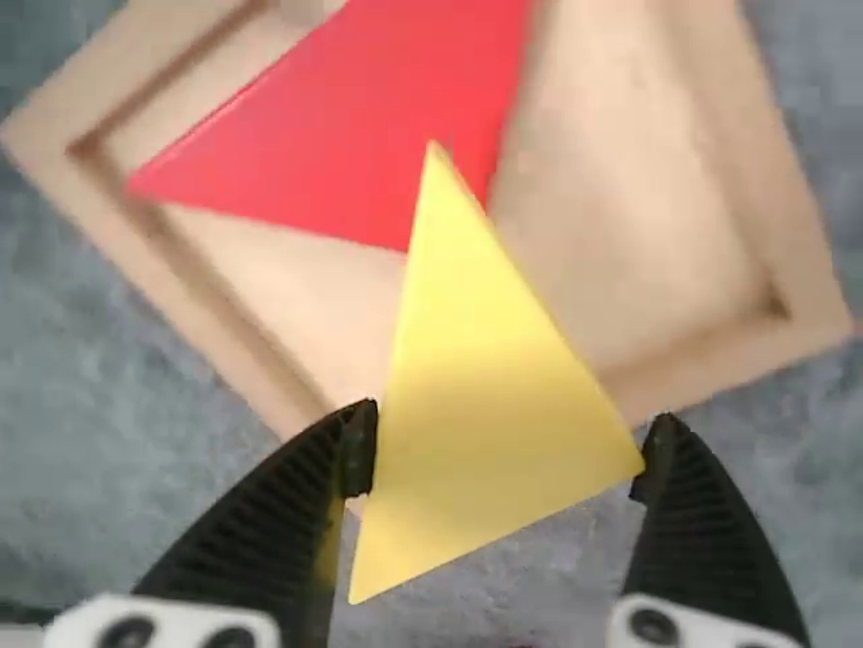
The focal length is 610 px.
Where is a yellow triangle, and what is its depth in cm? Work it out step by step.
Position in the image: (502, 432)
Edges: (391, 373), (617, 413)
Apparent size = √((617 - 391)² + (413 - 373)²) = 230 px
True size ≈ 4.1 cm
Distance = focal length × true size / apparent size = 610 × 4.1 / 230 = 10.9 cm
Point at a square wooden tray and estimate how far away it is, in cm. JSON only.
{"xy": [654, 209], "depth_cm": 12.6}
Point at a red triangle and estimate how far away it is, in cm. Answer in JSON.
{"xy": [316, 149], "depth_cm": 11.6}
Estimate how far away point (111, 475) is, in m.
0.173
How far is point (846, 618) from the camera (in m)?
0.192
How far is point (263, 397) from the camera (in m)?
0.148
